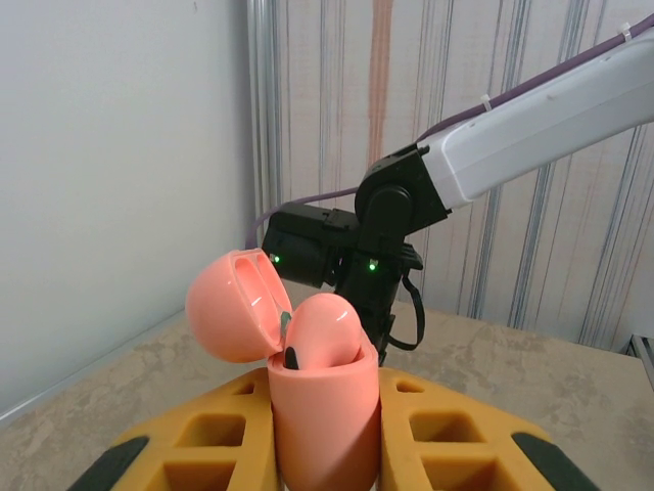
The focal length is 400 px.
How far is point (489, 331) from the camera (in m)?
0.67
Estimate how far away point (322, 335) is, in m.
0.08
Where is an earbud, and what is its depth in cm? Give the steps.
Pixel: (325, 331)
Opposite edges: (287, 331), (363, 331)
Apparent size = 363 - 287 = 76 px
Real size: about 1.5 cm
Distance from the camera = focal length * real size / apparent size = 400 * 1.5 / 76 = 7.9 cm
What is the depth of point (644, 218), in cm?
60.7
